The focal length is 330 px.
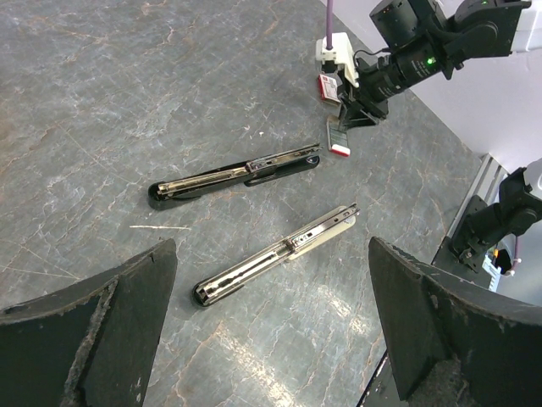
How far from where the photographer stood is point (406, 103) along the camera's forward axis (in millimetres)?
795

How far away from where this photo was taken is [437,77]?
81.9 cm

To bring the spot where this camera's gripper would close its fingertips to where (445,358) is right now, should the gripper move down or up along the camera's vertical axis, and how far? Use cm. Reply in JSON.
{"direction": "down", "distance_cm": 1.9}

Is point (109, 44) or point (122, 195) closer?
point (122, 195)

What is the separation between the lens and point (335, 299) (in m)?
0.447

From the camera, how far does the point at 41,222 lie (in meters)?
0.340

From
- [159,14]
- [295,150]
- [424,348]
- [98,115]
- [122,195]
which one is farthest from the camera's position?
[159,14]

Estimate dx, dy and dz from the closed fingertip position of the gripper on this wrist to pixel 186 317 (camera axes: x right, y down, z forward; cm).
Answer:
(-9.4, 10.3, 20.8)

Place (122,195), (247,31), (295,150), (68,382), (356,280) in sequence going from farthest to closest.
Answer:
(247,31)
(295,150)
(356,280)
(122,195)
(68,382)

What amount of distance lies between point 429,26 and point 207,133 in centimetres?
33.0

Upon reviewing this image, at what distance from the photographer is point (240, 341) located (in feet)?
1.210

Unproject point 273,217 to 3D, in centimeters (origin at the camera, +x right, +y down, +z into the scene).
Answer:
(-0.4, 1.9, 46.8)

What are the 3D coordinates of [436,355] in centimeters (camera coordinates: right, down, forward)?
(4.2, 4.0, 8.7)

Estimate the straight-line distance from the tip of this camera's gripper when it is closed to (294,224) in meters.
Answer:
0.331

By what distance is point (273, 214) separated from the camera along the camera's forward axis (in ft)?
1.545

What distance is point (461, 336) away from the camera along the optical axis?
7.5 centimetres

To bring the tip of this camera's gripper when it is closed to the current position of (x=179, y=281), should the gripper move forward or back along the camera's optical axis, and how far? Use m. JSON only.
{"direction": "forward", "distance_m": 0.222}

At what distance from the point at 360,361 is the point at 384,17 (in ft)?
1.439

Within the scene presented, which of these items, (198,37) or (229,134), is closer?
(229,134)

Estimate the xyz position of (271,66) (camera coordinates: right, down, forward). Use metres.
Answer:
(-0.009, -0.264, 0.635)

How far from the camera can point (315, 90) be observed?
66.0cm

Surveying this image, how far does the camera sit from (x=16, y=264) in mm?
314

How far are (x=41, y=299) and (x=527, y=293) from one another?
2.592ft

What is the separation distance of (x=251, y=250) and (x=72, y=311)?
0.357m

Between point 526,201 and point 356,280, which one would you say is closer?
point 356,280

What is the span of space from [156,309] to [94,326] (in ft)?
0.139

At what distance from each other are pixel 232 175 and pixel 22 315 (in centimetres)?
38.0
